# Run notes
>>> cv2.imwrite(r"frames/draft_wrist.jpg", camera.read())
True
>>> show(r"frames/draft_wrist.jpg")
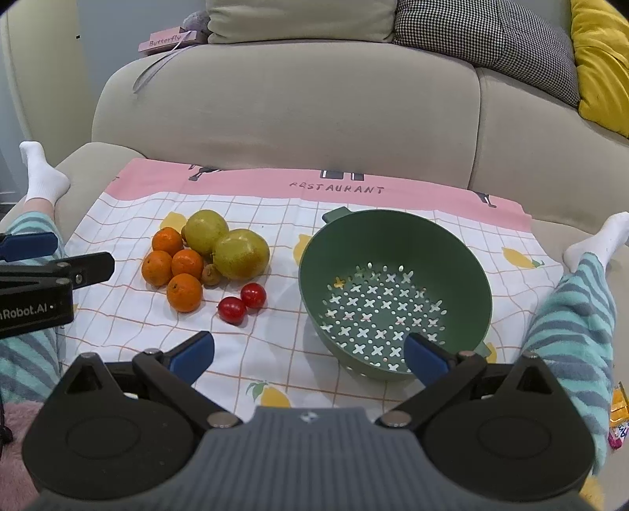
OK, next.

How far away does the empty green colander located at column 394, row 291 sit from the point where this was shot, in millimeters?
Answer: about 355 mm
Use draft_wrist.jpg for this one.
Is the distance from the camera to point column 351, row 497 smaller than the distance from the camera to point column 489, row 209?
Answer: yes
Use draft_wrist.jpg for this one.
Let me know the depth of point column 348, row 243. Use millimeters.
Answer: about 339 mm
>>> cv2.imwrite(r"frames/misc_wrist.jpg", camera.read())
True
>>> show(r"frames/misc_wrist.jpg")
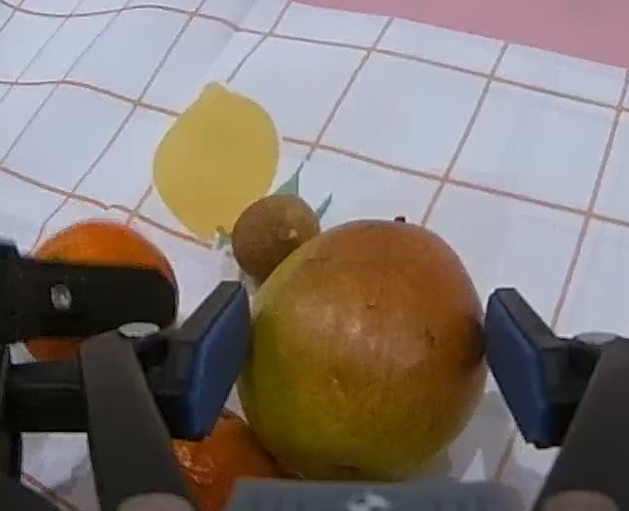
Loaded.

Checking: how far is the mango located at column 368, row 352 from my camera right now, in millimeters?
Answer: about 116 mm
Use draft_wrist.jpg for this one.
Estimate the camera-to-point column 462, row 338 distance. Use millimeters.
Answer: about 265 mm
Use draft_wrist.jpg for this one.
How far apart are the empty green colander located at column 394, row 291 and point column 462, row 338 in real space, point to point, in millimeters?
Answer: about 112 mm
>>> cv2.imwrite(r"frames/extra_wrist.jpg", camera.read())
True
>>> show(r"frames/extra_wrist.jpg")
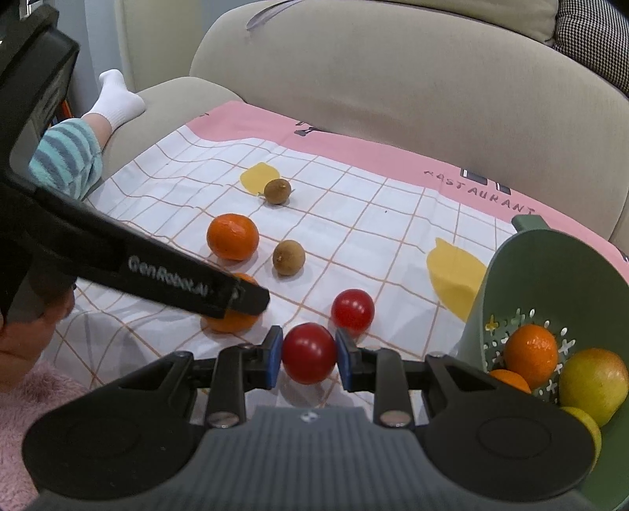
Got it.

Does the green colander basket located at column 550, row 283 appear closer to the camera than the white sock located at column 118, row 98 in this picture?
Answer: yes
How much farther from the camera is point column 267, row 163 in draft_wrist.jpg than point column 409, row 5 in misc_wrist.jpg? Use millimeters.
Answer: 295 mm
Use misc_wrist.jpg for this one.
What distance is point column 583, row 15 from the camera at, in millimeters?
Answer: about 261 mm
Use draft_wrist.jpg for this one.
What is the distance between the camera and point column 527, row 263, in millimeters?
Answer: about 385 mm
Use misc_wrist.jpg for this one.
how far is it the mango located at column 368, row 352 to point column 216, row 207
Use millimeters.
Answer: about 142 mm
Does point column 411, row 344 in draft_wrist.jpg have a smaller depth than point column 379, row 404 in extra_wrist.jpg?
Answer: no
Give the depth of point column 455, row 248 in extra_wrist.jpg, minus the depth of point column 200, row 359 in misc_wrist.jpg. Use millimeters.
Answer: 146 mm
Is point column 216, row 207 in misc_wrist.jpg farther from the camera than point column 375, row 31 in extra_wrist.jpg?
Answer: no
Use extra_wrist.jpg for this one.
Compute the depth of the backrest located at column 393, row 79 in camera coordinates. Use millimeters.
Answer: about 393 mm
